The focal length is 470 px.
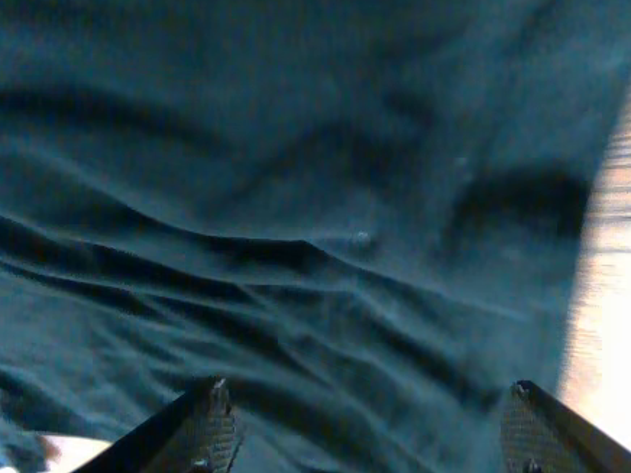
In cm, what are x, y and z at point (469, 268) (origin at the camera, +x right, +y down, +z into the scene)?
(5.1, 1.1, 15.1)

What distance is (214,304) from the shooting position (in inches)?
8.54

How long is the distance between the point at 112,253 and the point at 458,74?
18.0 centimetres

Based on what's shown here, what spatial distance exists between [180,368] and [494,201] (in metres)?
0.191

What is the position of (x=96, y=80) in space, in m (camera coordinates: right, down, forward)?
(-0.086, -0.062, 0.196)

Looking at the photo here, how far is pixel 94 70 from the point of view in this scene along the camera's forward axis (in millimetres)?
194

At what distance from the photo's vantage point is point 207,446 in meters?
0.087

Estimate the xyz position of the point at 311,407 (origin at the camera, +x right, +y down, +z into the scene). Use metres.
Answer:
(-0.001, 0.081, 0.224)

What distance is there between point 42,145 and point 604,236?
0.228 metres

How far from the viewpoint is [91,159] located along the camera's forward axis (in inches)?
8.26

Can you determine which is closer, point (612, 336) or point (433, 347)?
point (612, 336)

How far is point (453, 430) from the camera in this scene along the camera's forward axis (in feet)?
0.614

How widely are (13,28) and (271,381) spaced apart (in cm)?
18.5

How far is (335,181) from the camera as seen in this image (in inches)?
6.43

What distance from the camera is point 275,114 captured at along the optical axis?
0.542ft

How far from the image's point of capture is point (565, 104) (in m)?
0.124

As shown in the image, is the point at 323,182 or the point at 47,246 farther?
the point at 47,246

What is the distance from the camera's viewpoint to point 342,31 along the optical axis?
143 mm

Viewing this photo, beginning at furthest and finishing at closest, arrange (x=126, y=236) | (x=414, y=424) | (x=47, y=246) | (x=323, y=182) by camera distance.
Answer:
1. (x=47, y=246)
2. (x=126, y=236)
3. (x=414, y=424)
4. (x=323, y=182)

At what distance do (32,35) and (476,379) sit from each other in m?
0.223

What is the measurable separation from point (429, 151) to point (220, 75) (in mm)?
78

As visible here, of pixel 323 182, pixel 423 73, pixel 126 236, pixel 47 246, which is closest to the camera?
pixel 423 73

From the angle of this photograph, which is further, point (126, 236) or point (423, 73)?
point (126, 236)
